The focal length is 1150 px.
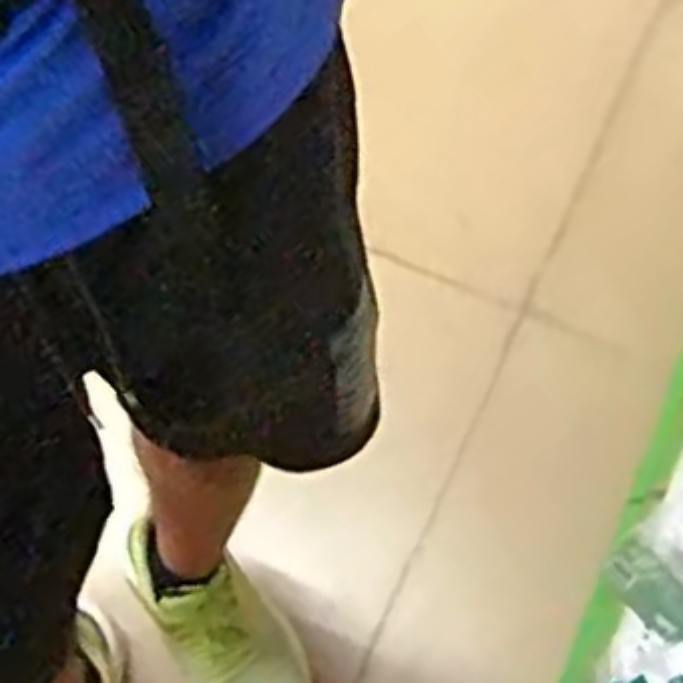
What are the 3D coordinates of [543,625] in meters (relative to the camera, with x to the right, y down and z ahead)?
(0.232, 0.325, 1.324)

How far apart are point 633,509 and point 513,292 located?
1.482 feet

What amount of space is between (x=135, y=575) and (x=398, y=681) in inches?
12.35

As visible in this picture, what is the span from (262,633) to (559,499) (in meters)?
0.405

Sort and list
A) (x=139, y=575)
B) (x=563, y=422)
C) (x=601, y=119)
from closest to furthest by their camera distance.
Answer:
(x=139, y=575) → (x=563, y=422) → (x=601, y=119)

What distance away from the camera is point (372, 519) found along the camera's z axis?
1390mm

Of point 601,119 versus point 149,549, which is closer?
point 149,549

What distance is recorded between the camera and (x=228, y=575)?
120.6 centimetres

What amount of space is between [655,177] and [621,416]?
394 mm

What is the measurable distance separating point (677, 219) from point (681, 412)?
0.439 meters

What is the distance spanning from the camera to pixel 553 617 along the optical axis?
132.8 cm

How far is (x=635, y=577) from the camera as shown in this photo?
1.091 metres

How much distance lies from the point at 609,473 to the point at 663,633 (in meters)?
0.313

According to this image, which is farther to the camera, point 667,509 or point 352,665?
point 352,665

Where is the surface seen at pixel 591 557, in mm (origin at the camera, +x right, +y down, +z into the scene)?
(293, 252, 1346)

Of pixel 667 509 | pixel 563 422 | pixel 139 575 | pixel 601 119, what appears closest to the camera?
pixel 667 509

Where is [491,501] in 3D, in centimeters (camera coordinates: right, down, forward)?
(18.3, 19.3, 140.2)

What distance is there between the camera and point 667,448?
1175 mm

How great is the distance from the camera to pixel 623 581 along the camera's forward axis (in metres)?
1.090

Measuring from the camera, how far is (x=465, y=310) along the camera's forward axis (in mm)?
1491

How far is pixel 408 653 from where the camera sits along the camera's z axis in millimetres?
1316

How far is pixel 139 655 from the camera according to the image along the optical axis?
126.3cm

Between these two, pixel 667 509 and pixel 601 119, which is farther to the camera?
pixel 601 119
